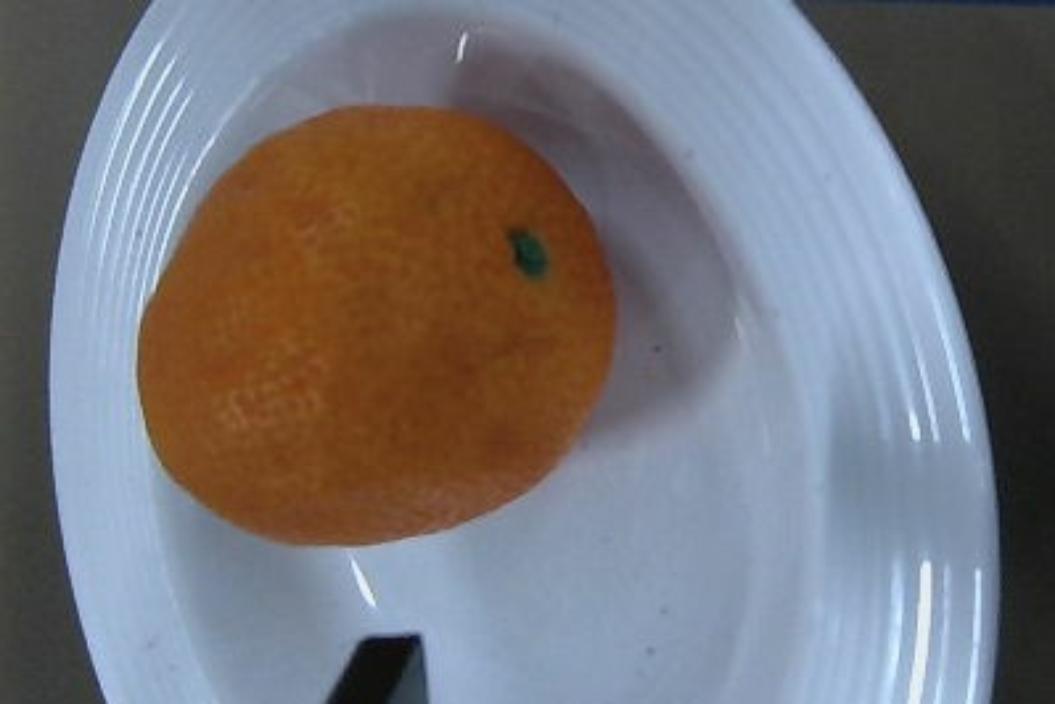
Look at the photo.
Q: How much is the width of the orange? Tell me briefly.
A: 7.4 centimetres or so.
